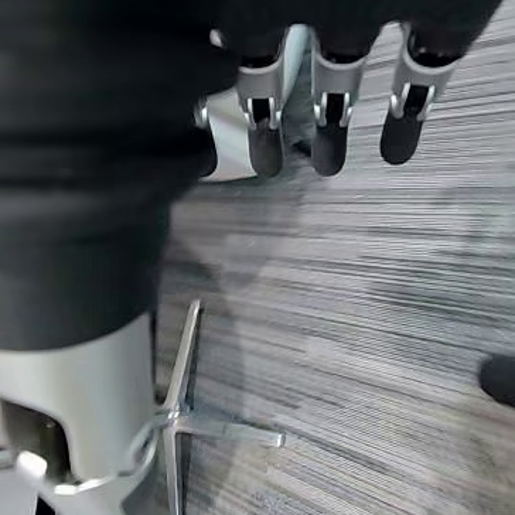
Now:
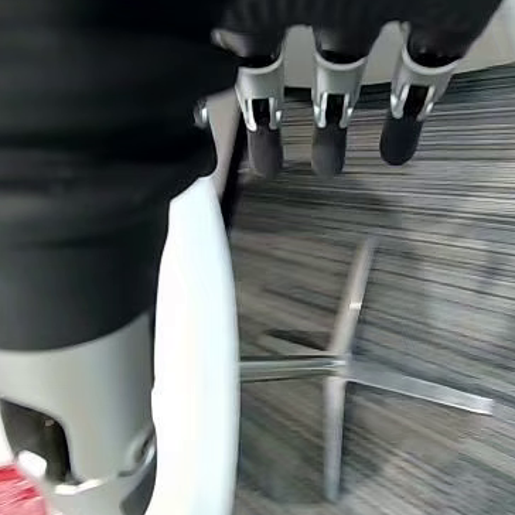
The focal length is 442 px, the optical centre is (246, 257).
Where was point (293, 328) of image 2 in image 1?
hidden
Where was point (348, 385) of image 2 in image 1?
[189, 428]
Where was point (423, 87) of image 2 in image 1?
on the gripper
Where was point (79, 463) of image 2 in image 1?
on the gripper
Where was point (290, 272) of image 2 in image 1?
hidden
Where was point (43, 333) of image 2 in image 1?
on the gripper
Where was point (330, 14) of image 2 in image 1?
on the gripper
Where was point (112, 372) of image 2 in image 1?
on the gripper
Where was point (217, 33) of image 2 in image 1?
on the gripper
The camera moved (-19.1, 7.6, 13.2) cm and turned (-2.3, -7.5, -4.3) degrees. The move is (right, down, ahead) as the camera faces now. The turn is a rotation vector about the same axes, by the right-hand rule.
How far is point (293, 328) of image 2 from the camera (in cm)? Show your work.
In image 1: hidden, so can't triangulate
Depth by eye ~ 83.9 cm
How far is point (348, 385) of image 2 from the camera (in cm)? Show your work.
In image 1: (189, 428)
Lens distortion: small
With the camera's turn undone = (189, 428) rotated by (2.3, 7.5, 4.3) degrees = (236, 404)
Parallax in x = 236 - 348 = -112 px
Pixels from centre = 236 - 246 = -10 px
Depth = (focal length * move right - pixels from centre * move ahead) / parallax = (442 * (-19.1) - (-10) * 13.2) / (-112) = (-8442.2 - (-132)) / (-112) = -8310.2 / (-112) = 74.2 cm
